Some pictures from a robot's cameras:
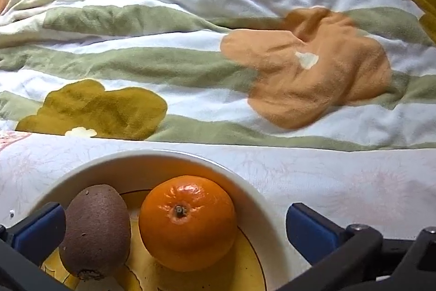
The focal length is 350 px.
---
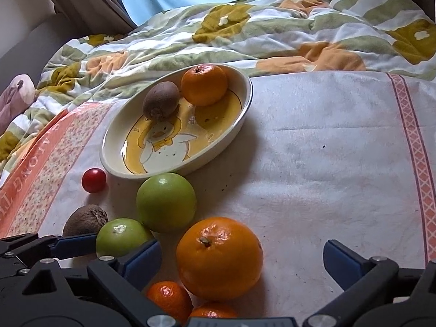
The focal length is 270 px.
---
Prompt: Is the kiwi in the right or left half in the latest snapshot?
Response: left

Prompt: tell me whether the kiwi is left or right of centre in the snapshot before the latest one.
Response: left

